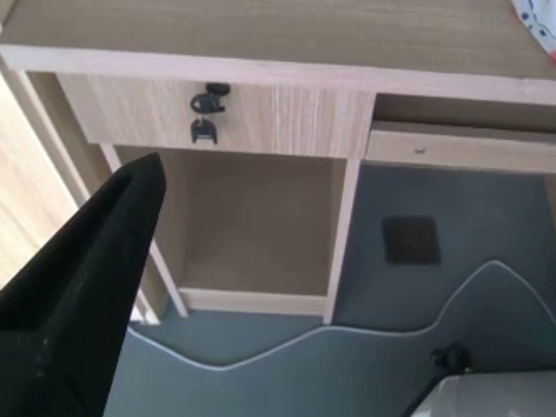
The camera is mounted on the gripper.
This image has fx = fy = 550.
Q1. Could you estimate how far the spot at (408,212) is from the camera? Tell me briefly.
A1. About 44.9 in.

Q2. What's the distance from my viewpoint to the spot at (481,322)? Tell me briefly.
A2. About 40.0 in.

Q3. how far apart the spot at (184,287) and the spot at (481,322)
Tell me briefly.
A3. approx 21.8 in

